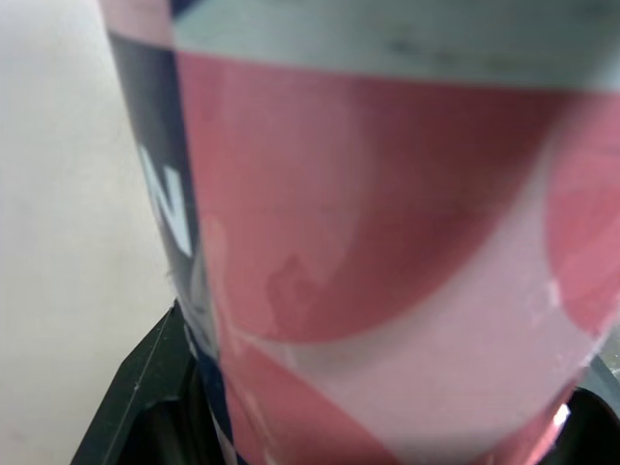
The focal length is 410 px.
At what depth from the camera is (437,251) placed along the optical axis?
5.0cm

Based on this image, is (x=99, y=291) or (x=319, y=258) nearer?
(x=319, y=258)

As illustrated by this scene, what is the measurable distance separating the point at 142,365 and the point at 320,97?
2.03 inches

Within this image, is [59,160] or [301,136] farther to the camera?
[59,160]

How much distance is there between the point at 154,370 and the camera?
67mm

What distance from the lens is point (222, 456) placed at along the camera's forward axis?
0.070 meters

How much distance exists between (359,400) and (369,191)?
0.029 metres

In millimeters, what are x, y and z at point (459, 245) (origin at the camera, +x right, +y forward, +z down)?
(18, 50, 2)

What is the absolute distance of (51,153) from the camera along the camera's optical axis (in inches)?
5.38

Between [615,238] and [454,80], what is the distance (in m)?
0.036

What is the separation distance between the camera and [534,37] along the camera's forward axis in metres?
0.046

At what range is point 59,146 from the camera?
0.138 m

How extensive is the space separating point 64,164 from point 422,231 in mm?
130

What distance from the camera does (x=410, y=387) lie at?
0.179 ft

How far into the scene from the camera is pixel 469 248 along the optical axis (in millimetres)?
50

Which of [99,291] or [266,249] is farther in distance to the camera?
[99,291]

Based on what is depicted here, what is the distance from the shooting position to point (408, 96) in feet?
0.150

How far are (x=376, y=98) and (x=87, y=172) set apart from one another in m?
0.121

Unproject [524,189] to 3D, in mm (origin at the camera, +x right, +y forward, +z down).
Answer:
(27, 50, -5)

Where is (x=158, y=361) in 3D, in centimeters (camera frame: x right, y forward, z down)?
(-2.5, 6.8, 2.1)
